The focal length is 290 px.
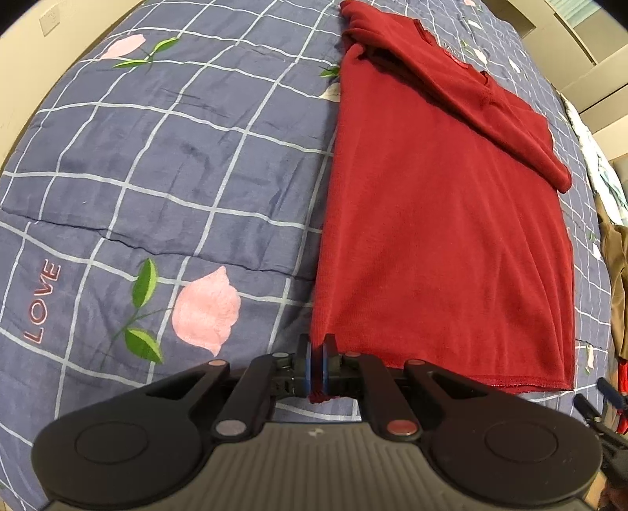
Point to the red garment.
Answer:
(444,219)

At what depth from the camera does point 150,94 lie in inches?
6.94

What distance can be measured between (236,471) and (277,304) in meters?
0.14

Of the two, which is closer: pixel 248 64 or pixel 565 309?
pixel 248 64

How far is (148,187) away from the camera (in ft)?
0.55

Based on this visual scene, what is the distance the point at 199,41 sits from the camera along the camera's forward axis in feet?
0.67

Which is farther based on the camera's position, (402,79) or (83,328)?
(402,79)

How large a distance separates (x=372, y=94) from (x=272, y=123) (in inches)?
4.39

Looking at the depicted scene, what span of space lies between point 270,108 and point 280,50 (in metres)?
0.09

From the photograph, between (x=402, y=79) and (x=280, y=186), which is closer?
(x=280, y=186)

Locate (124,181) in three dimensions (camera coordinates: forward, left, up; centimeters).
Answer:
(16.2, 13.4, 6.4)

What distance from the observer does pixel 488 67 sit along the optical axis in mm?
422

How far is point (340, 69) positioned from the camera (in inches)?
9.12

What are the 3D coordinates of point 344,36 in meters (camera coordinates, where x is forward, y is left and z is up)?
(0.250, -0.030, 0.269)

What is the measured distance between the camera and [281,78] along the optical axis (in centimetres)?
22.6

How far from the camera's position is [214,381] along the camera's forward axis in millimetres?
81

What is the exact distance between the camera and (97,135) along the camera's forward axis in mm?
156

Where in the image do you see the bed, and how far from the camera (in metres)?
[157, 165], 0.172 metres

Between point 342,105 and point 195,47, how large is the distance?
162 mm
